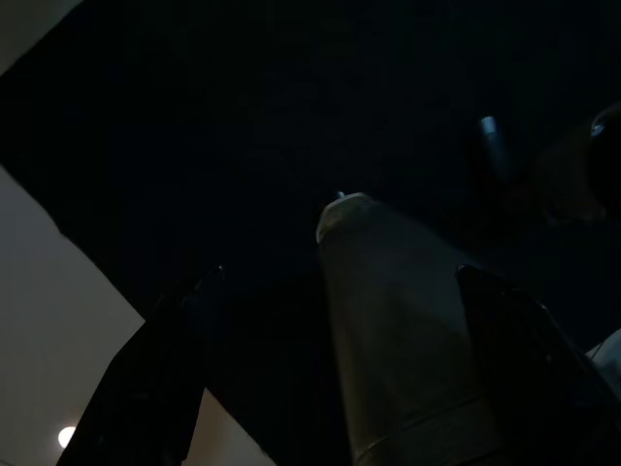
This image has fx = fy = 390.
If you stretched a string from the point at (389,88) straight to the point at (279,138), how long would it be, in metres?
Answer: About 0.184 m apart.
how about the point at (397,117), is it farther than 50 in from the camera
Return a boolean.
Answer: false
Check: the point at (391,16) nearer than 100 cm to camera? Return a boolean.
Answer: true
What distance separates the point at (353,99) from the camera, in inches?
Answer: I'd say 23.5 in.
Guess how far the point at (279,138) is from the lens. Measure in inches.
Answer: The point at (279,138) sits about 24.0 in away.
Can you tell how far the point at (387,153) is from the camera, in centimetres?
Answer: Roughly 61.8 cm from the viewpoint.
